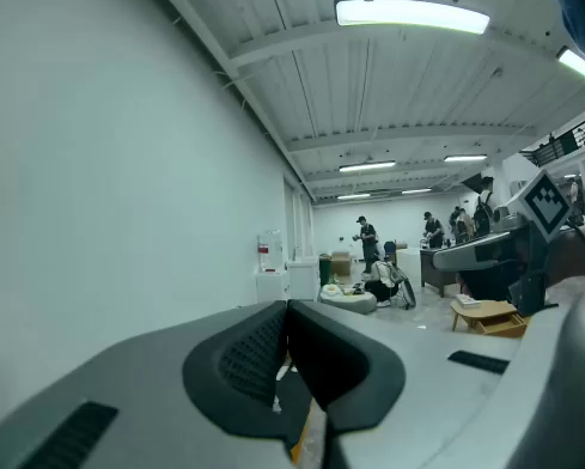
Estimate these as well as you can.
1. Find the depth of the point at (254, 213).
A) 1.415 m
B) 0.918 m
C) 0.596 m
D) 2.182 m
D)
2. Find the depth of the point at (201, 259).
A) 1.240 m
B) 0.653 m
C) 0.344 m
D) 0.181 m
A)
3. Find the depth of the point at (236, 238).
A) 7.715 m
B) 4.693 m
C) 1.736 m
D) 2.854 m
C)
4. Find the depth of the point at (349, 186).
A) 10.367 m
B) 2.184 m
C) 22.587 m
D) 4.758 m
D)
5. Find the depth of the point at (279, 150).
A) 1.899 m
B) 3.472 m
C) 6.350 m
B)
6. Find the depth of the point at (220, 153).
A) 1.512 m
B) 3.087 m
A)
